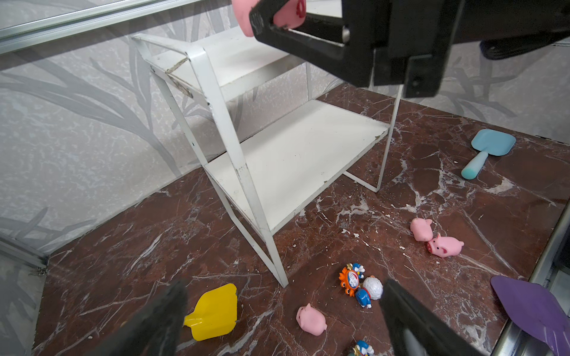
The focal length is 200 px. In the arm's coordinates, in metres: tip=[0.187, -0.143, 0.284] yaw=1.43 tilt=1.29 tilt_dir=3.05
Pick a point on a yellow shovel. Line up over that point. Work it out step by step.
Yellow shovel: at (212, 311)
Spot straight below the gripper: below the picture
Error right in the picture ≈ -0.172 m
Error up in the picture ≈ 0.073 m
Picture right, in the arm's axes = (cos(yaw), sin(yaw)) = (cos(1.43), sin(1.43)) = (0.140, 0.990)
Picture up, in the arm's axes = (-sin(yaw), cos(yaw)) = (-0.990, 0.140)
Move = error right × picture right + error up × picture up = -0.172 × (0.140, 0.990) + 0.073 × (-0.990, 0.140) = (-0.096, -0.160) m
Goal = tip + move = (0.187, -0.143) + (-0.096, -0.160) = (0.091, -0.303) m
Length of the move = √((-0.096)² + (-0.160)²) = 0.187 m
Lined up already (within 0.02 m)? 0.187 ≥ 0.02, so no
